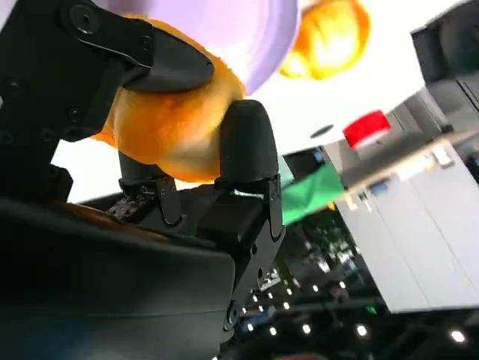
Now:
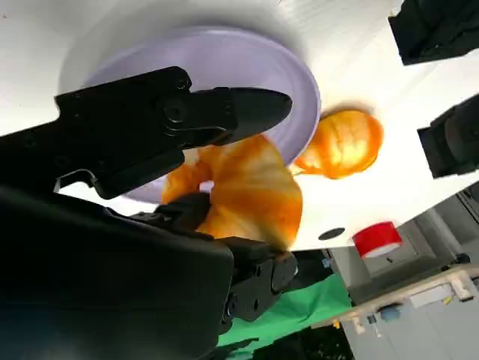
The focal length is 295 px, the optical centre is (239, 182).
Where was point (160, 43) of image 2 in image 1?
out of view
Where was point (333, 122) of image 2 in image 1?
[316, 19]
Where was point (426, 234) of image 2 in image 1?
[414, 112]
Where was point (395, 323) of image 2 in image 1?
[384, 196]
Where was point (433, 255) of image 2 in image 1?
[419, 130]
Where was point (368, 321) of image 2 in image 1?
[360, 198]
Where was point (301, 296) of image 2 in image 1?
[298, 190]
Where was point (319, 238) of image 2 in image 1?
[311, 137]
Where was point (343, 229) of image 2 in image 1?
[332, 126]
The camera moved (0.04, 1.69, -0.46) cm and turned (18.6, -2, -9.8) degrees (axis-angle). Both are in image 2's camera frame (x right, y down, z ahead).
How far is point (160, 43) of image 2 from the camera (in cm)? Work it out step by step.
Same point in image 1: out of view, so can't triangulate
Estimated depth ≈ 16.6 cm
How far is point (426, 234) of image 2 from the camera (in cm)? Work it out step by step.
Same point in image 1: (414, 112)
Lens distortion: small
With the camera's turn undone = (414, 112) rotated by (-18.6, 2, 9.8) degrees = (428, 240)
Parallax in y = 240 − 234 = 6 px, too small to triangulate
Estimated depth ≈ 167.4 cm
